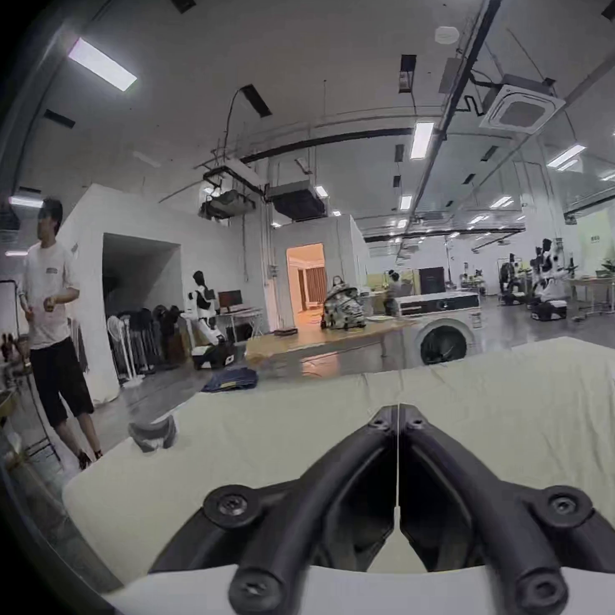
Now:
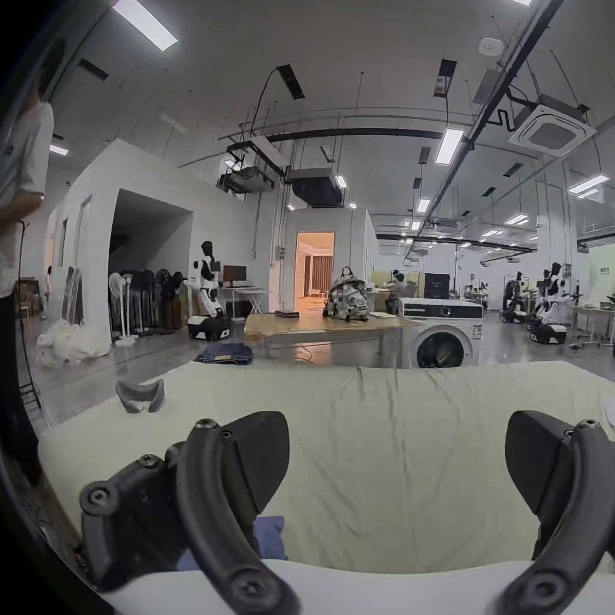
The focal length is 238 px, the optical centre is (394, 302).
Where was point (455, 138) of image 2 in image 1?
[426, 131]
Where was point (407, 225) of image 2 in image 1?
[394, 224]
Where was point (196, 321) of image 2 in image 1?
[199, 352]
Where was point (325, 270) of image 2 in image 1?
[319, 281]
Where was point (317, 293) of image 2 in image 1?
[315, 305]
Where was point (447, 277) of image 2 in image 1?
[440, 269]
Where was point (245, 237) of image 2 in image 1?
[235, 262]
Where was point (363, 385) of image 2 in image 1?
[369, 391]
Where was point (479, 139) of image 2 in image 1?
[450, 128]
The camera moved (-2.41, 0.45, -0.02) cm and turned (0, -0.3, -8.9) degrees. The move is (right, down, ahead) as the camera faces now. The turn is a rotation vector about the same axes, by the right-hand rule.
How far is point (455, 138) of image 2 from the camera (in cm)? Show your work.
Match in image 1: (426, 131)
Lens distortion: too large to triangulate
Depth ≈ 320.1 cm
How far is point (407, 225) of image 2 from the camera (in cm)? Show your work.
Match in image 1: (394, 224)
Lens distortion: small
Without the rotation = (394, 224) rotated by (0, 0.3, 8.9) degrees = (407, 225)
Parallax in x = 407 − 407 = 0 px, too small to triangulate
Depth ≈ 826.7 cm
